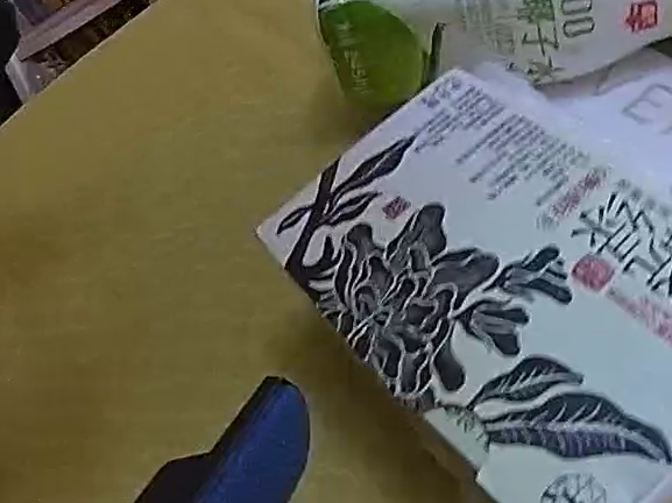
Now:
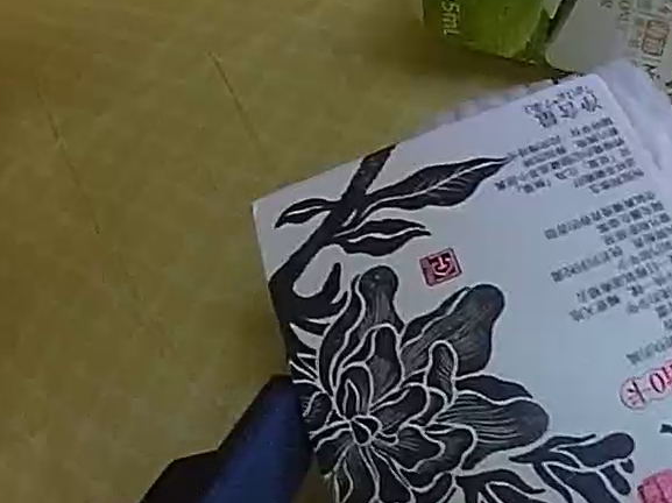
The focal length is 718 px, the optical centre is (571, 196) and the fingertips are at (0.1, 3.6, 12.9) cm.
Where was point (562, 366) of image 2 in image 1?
[493, 226]
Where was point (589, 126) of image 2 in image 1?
[462, 96]
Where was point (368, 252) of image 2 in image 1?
[345, 220]
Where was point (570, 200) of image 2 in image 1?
[464, 139]
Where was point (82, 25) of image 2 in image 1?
[76, 198]
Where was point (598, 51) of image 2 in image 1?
[471, 66]
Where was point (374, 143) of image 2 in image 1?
[326, 163]
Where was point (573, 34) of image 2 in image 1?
[448, 59]
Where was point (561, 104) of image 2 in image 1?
[439, 91]
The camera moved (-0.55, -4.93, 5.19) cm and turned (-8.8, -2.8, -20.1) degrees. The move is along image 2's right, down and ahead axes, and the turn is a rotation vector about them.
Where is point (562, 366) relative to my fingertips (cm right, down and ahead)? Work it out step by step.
Match in image 1: (493, 226)
Lens distortion: small
Corrected for the turn = (493, 226) rotated by (8.8, 2.8, 20.1) degrees = (541, 95)
Shift in y = 95 − 366 = -271 px
Pixels from centre = 95 − 196 = -101 px
Depth = (focal length × move down − pixels from centre × move ahead) ÷ shift = (718 × (-4.93) − (-101) × 5.19) ÷ (-271) = (-3539.74 − (-524.19)) ÷ (-271) = -3015.55 ÷ (-271) = 11.1 cm
Right of the camera = (x − centre x) × depth ÷ focal length = (562 − 571) × 11.1 ÷ 718 = -0.1 cm
Down from the camera = (y − centre y) × depth ÷ focal length = (366 − 196) × 11.1 ÷ 718 = 2.6 cm
Offset = (right, down, depth) − fingertips = (-0.1, 2.6, 11.1) − (0.1, 3.6, 12.9) = (-0.2, -1.0, -1.8) cm
Between the fingers? maybe
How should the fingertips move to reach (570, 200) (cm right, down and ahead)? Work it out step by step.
Match in image 1: (464, 139)
Lens distortion: small
Corrected for the turn = (464, 139) rotated by (8.8, 2.8, 20.1) degrees = (543, 0)
Shift in y = 0 − 200 = -200 px
Pixels from centre = 0 − 196 = -196 px
Depth = (focal length × move down − pixels from centre × move ahead) ÷ shift = (718 × (-4.93) − (-196) × 5.19) ÷ (-200) = (-3539.74 − (-1017.24)) ÷ (-200) = -2522.5 ÷ (-200) = 12.6 cm
Right of the camera = (x − centre x) × depth ÷ focal length = (570 − 571) × 12.6 ÷ 718 = 0.0 cm
Down from the camera = (y − centre y) × depth ÷ focal length = (200 − 196) × 12.6 ÷ 718 = 0.1 cm
Offset = (right, down, depth) − fingertips = (0.0, 0.1, 12.6) − (0.1, 3.6, 12.9) = (-0.1, -3.5, -0.3) cm
Between the fingers? no
